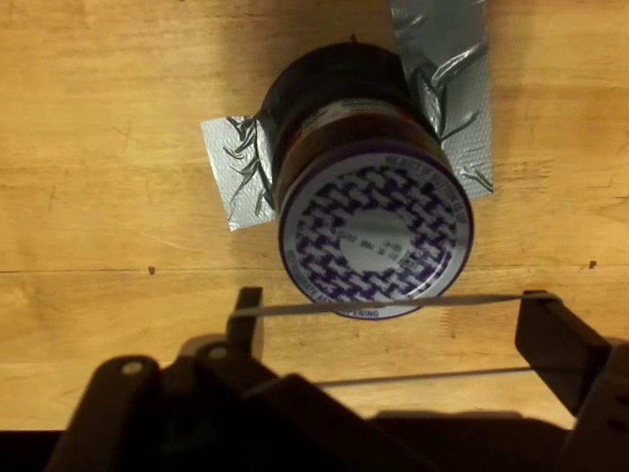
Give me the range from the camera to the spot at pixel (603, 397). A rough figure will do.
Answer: 4 in
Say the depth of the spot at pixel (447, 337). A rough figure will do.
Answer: 13 in
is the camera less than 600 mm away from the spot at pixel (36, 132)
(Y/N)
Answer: Y
